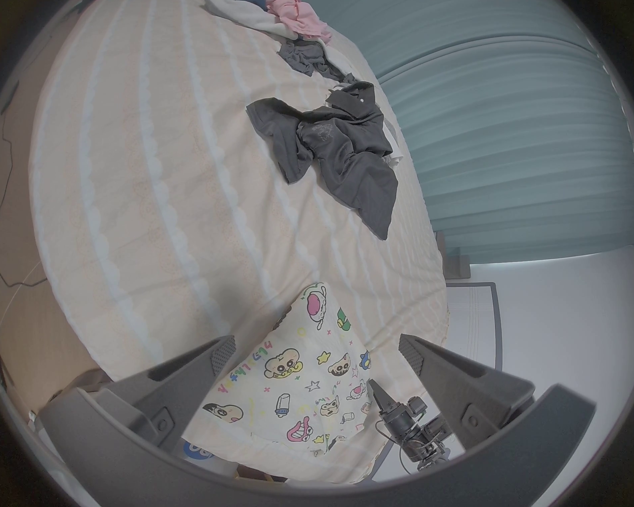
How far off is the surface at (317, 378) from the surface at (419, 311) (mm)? Approx. 563 mm
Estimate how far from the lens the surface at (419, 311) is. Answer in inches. Approx. 23.9 in
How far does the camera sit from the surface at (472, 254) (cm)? Approx. 129.8 cm
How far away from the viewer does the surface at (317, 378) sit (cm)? Approx. 21.6 cm
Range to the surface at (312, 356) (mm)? Approx. 205 mm
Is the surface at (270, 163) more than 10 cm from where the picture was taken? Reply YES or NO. YES
